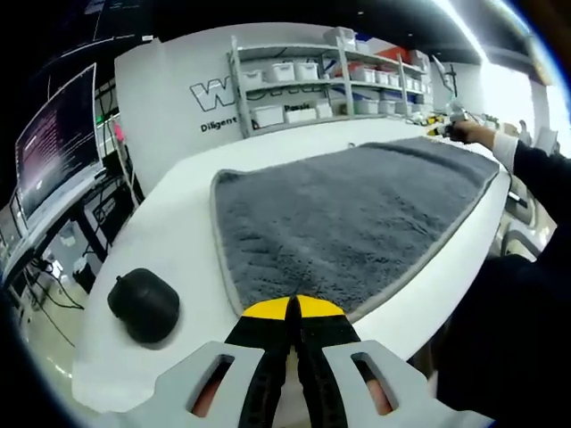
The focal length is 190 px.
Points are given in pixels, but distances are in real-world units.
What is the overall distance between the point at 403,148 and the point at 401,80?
3.70m

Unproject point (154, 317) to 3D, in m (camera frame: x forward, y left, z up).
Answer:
(0.096, 0.098, -0.076)

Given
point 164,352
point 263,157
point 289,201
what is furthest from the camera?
point 263,157

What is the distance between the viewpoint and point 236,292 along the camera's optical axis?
12.9 centimetres

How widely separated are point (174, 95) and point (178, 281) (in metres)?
2.80

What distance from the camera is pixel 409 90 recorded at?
2.62 metres

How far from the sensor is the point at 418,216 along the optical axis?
17.0 cm

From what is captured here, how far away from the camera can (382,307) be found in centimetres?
10.4

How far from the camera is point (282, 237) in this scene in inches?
7.17

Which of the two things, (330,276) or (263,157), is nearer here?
(330,276)

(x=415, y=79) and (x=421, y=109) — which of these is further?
(x=421, y=109)

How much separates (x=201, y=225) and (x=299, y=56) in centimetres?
318.7

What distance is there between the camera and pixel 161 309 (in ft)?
0.34

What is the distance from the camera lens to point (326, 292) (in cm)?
12.1

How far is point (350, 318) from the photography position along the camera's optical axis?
0.10m

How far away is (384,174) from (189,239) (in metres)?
0.30

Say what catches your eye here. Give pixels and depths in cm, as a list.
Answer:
- black rounded case (143, 305): 9.6 cm
- white desk (179, 232): 22.9 cm
- grey plush towel (348, 214): 19.7 cm

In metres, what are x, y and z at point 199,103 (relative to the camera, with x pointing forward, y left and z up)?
(2.090, 1.239, 1.520)
